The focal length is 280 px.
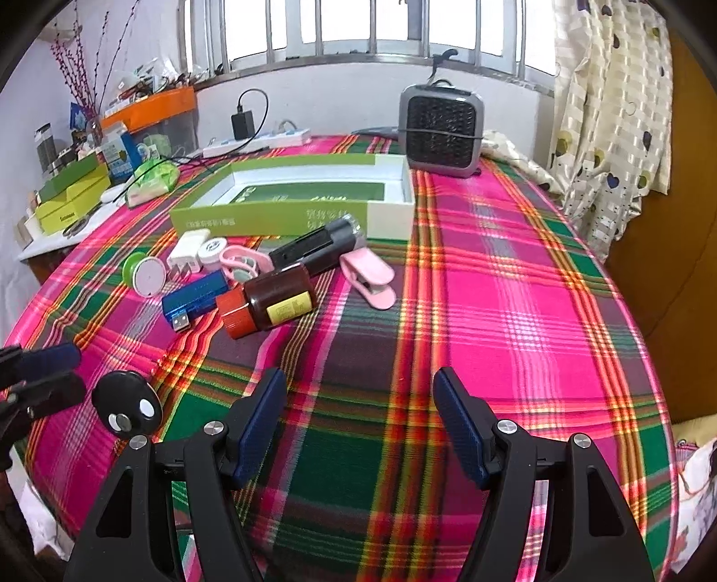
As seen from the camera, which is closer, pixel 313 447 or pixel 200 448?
pixel 200 448

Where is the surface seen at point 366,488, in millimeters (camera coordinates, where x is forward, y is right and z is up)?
(96, 3, -84)

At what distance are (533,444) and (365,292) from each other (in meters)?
0.132

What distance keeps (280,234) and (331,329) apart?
11.8 cm

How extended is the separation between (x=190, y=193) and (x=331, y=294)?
21.6cm

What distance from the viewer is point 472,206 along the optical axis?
0.936 ft

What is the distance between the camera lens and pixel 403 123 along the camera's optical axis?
327 millimetres

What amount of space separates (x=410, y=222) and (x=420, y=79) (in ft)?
1.994

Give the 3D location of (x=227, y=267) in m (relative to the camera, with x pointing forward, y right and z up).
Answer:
(0.193, -0.098, 0.018)

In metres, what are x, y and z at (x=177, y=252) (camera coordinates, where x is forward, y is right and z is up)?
(0.199, -0.154, 0.034)

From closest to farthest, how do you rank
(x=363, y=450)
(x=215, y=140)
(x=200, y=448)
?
(x=200, y=448), (x=363, y=450), (x=215, y=140)

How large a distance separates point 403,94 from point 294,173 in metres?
0.188

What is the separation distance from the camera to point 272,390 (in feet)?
0.319

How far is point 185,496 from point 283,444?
0.060m

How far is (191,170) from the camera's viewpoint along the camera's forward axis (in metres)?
0.458

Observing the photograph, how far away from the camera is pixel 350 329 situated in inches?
6.40

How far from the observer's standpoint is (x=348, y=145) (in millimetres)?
499

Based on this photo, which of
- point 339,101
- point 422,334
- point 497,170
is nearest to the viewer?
point 422,334

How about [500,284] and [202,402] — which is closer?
[202,402]

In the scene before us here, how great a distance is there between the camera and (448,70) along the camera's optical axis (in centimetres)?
52.3

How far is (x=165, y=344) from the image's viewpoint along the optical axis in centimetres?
15.2

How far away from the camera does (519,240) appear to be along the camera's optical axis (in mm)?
236

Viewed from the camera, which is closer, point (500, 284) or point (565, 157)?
point (500, 284)
